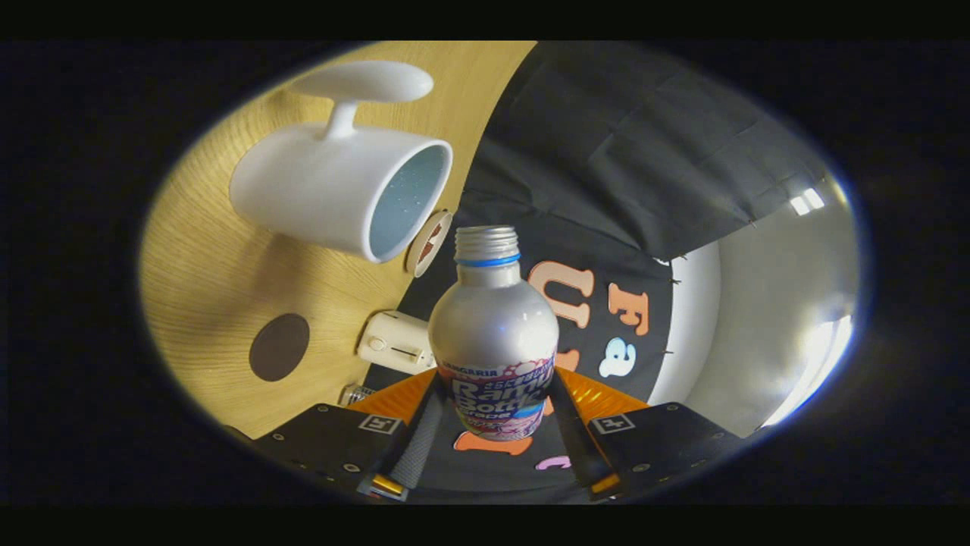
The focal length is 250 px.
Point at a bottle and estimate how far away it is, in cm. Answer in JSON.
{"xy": [493, 327], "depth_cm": 9.9}
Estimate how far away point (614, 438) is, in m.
0.062
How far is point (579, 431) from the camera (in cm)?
7.8
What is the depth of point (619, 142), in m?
0.521
